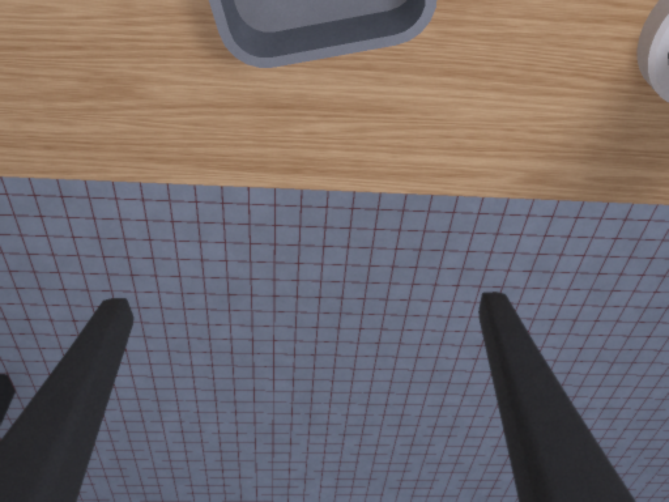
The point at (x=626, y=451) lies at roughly 2.00 m from the camera.
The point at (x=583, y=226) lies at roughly 1.35 m from the camera.
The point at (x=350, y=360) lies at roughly 1.65 m from the camera.
